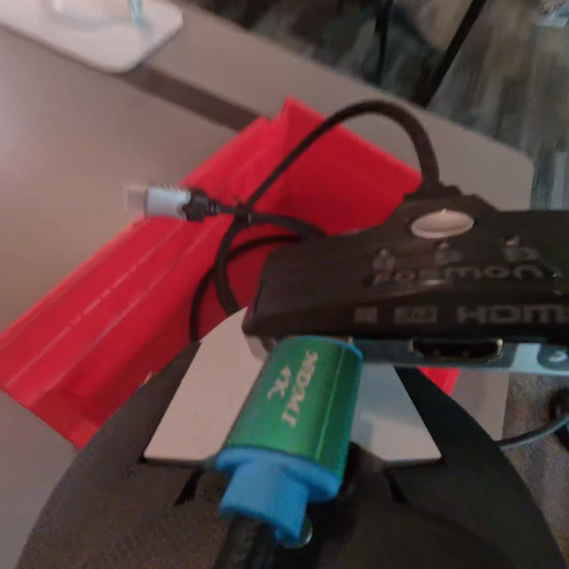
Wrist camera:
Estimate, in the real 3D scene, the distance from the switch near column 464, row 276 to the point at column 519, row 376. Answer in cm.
I get 134.6cm.
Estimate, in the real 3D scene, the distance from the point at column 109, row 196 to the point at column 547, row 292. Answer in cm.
I get 36.8cm.
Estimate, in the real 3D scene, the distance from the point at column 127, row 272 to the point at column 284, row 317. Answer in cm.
I get 16.9cm.
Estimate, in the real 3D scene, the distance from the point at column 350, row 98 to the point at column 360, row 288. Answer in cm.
I get 47.4cm.
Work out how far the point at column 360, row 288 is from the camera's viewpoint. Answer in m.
Approximately 0.074m.
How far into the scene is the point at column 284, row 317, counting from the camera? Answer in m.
Its depth is about 0.077m.
